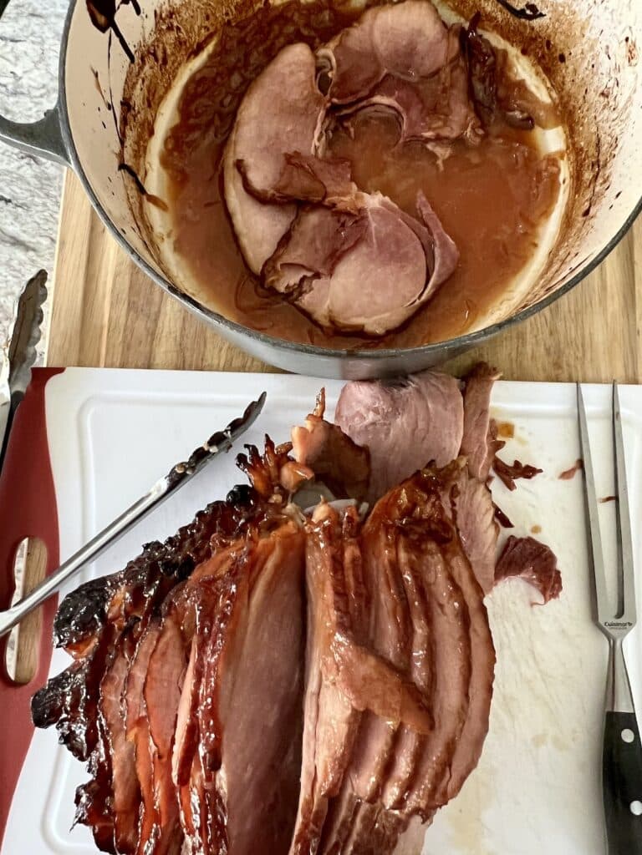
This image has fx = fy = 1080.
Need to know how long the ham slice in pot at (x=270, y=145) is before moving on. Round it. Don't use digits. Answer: twelve centimetres
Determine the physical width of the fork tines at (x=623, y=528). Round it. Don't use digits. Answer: two centimetres
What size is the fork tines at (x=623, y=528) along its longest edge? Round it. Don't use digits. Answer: thirteen centimetres
